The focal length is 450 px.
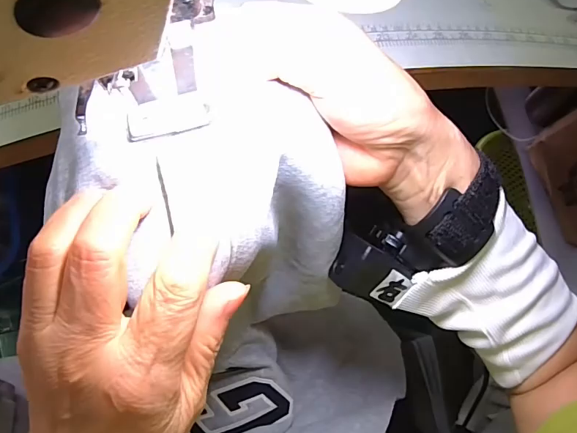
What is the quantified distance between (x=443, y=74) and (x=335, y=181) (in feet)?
0.662

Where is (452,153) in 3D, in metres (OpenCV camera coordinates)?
(0.080, -0.031, 0.206)

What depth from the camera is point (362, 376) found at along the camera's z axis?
1.608 feet

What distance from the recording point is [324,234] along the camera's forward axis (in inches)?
8.84

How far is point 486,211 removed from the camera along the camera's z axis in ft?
0.696

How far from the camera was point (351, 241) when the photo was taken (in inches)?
9.99

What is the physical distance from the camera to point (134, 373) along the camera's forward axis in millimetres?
132

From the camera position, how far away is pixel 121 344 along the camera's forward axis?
0.135 meters

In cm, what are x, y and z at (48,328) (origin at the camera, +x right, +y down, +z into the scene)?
(-7.9, 3.6, 13.1)

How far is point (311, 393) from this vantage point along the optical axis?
1.509ft

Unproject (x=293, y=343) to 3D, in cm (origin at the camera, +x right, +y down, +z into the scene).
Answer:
(0.7, 14.6, 50.9)

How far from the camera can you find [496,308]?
0.235 metres

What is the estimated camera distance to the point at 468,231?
21.4 centimetres
